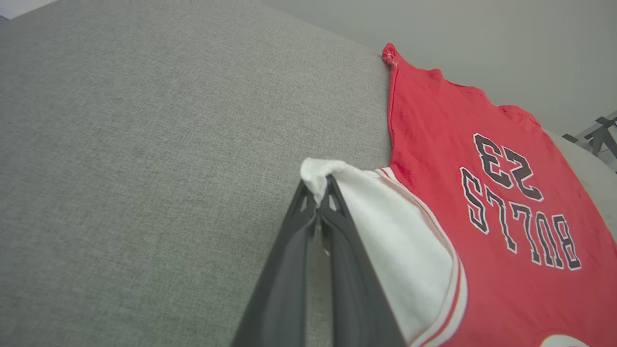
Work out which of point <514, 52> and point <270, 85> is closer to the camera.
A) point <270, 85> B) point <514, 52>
A)
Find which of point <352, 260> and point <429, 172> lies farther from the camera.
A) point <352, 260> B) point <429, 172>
B)
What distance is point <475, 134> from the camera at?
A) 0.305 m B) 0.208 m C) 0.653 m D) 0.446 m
A)
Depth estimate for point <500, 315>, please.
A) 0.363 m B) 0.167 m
B)
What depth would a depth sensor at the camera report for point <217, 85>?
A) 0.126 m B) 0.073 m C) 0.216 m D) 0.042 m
C)
